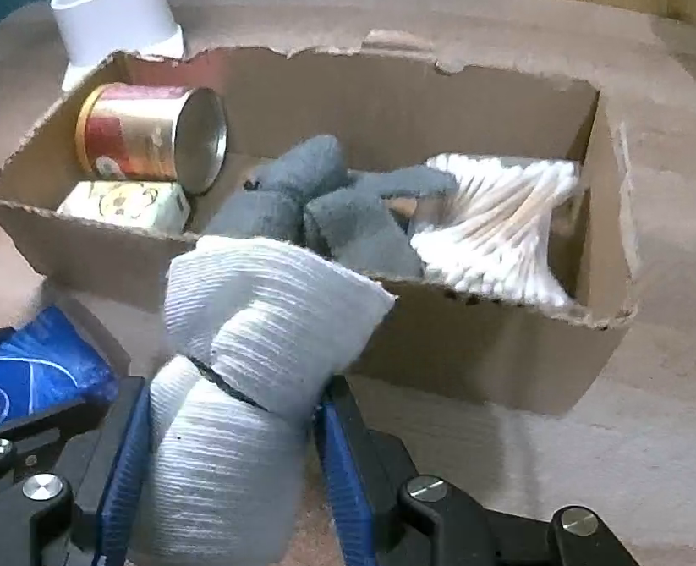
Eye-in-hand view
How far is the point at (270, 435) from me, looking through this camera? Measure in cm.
Depth: 10.8 centimetres.
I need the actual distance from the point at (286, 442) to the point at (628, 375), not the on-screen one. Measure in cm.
Roughly 15.3 centimetres.
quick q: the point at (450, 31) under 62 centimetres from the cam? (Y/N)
Y
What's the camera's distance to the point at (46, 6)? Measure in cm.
51.3 centimetres, roughly.
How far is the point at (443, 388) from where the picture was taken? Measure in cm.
About 18.9 centimetres from the camera.
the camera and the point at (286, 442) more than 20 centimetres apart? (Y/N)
N
